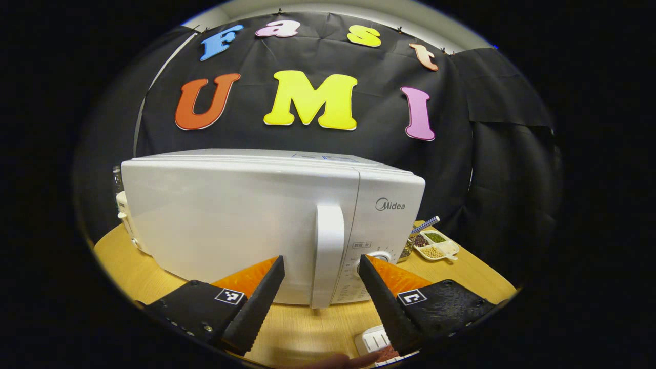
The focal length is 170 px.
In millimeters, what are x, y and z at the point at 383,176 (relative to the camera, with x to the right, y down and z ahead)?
(49, -10, 132)

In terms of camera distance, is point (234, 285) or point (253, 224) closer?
point (234, 285)

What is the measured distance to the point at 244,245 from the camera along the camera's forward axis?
135 mm

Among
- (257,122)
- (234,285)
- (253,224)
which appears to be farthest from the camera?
(257,122)

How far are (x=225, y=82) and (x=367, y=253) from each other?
0.756 metres

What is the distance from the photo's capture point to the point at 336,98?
523mm

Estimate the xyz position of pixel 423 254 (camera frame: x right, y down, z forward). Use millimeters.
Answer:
(240, 190, 321)

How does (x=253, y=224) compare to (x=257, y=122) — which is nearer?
(x=253, y=224)

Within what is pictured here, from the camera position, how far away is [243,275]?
0.321 ft

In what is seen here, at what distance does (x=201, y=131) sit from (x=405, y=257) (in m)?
0.792

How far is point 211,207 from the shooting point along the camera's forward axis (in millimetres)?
122

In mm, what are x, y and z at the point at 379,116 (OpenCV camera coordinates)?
(202, -300, 543)

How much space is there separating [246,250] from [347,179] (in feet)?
0.408

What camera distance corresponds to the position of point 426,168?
601mm

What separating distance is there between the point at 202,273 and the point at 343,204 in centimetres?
21.5

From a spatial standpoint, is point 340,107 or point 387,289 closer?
point 387,289

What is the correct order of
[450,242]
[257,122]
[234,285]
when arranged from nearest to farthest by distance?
[234,285] < [450,242] < [257,122]

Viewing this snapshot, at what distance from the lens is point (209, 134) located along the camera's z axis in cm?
46.6

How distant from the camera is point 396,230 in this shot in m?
0.147

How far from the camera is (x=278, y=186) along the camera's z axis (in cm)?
12.4

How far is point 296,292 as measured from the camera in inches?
6.35

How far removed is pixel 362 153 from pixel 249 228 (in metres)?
0.504

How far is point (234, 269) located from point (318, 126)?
527 mm
